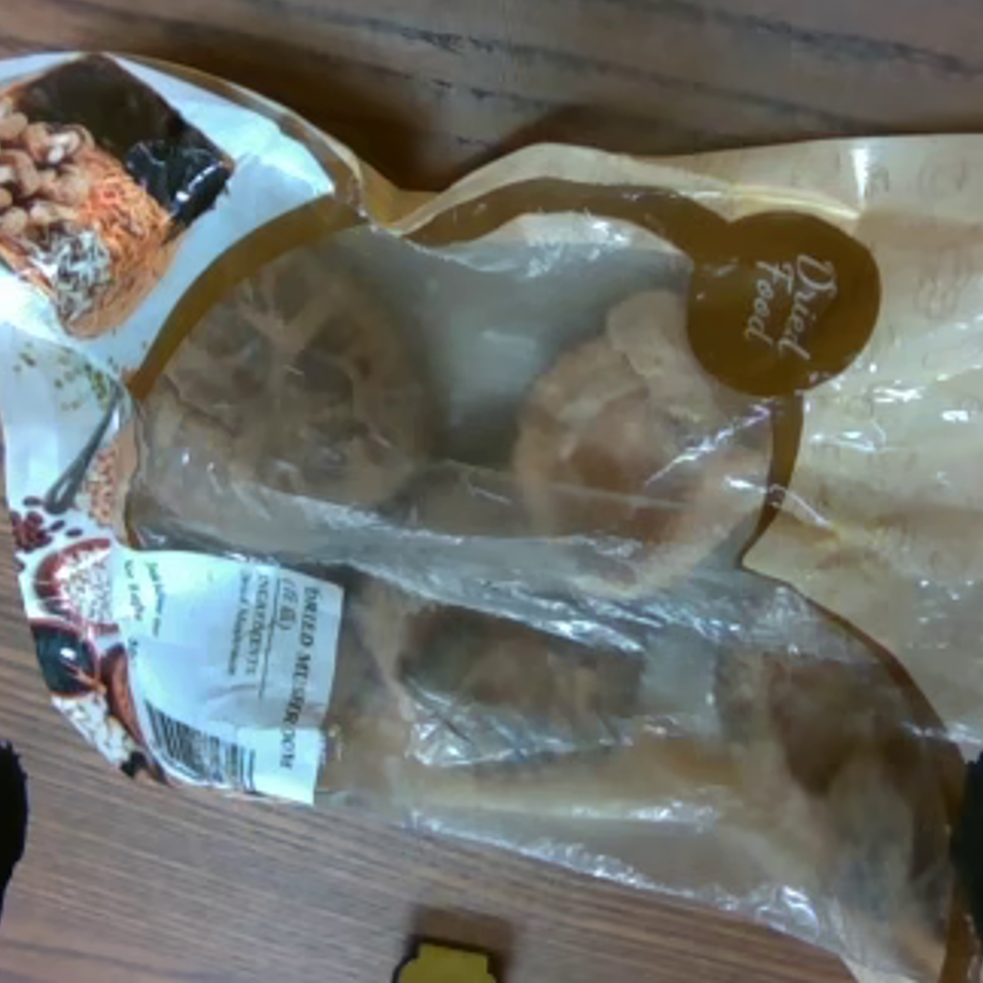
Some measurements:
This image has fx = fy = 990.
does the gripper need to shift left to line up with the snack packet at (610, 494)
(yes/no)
no

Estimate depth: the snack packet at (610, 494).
I'd say 13.3 centimetres.

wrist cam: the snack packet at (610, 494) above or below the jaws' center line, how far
0.8 centimetres up relative to the gripper axis.

